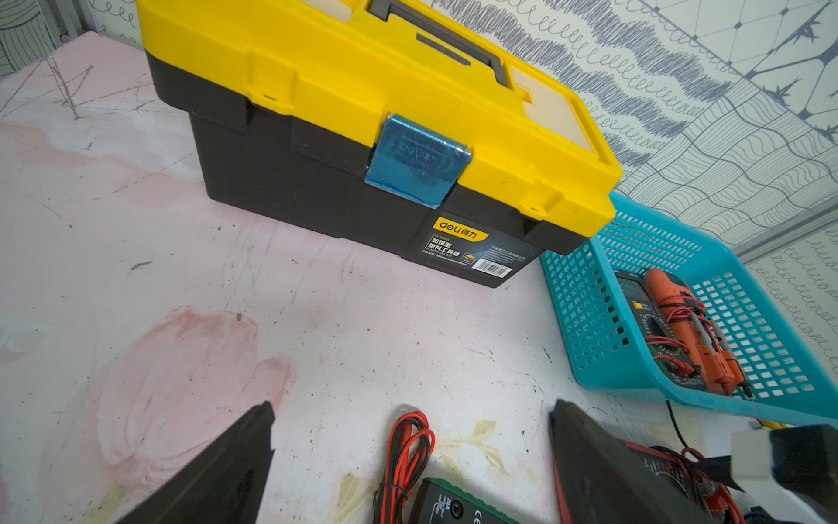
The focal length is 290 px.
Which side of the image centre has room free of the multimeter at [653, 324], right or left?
Left
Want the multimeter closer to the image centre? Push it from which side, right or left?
Right
